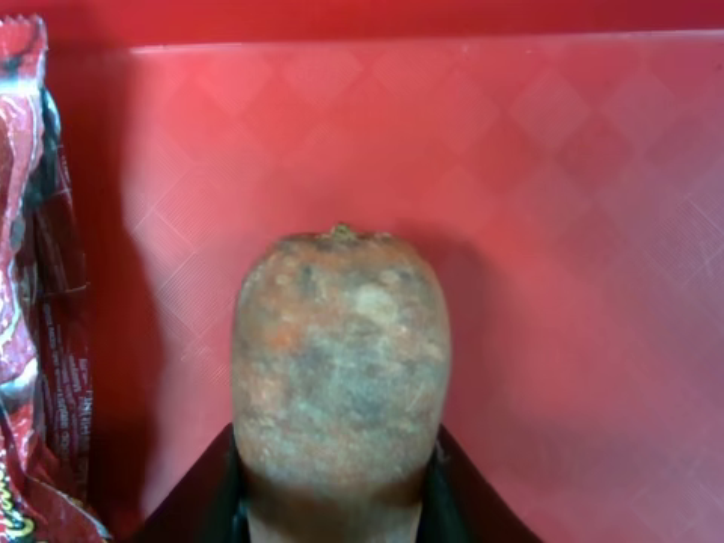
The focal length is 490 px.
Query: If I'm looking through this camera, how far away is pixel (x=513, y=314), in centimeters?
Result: ~10.2cm
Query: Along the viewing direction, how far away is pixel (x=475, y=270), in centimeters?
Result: ~10.2cm
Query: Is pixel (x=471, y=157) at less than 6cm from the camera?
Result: no
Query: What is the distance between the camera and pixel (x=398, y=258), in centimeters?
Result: ~7.3cm
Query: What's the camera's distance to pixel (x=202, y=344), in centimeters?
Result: ~10.2cm
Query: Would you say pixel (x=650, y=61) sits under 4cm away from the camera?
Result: no
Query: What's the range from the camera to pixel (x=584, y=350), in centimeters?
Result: ~10.3cm
